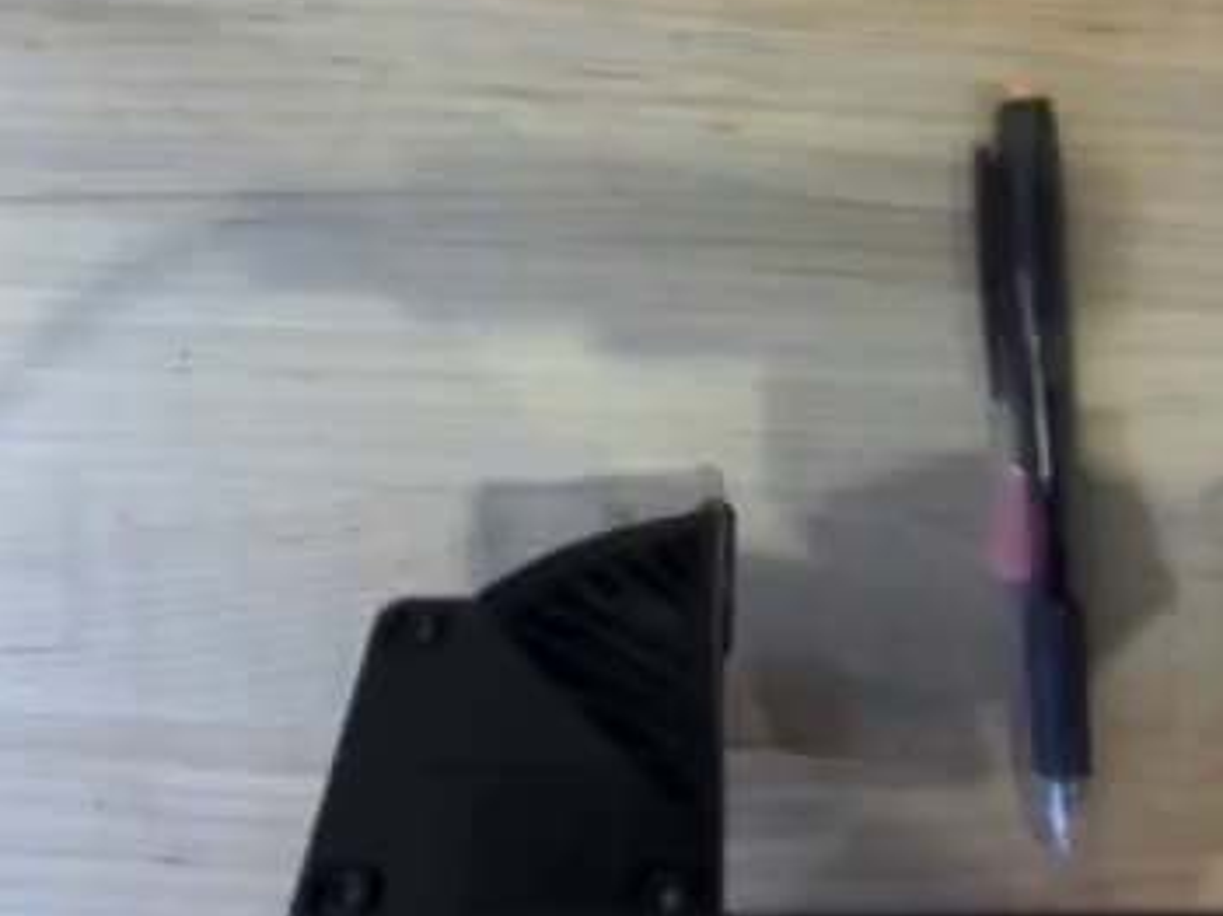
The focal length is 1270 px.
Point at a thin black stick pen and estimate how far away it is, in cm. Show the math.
Position in the image: (1025, 463)
Edges: (1010, 92), (1060, 849)
Apparent span = √((1060 - 1010)² + (849 - 92)²) = 759 px
Actual span ≈ 14.6 cm
Distance = focal length · actual span / apparent span = 1270 · 14.6 / 759 = 24.4 cm
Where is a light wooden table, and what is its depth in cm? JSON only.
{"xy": [57, 249], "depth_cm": 23.1}
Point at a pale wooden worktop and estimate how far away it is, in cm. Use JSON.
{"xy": [158, 249], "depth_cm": 23.3}
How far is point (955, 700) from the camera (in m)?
0.249
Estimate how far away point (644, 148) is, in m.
0.241
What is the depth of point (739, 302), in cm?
24.3
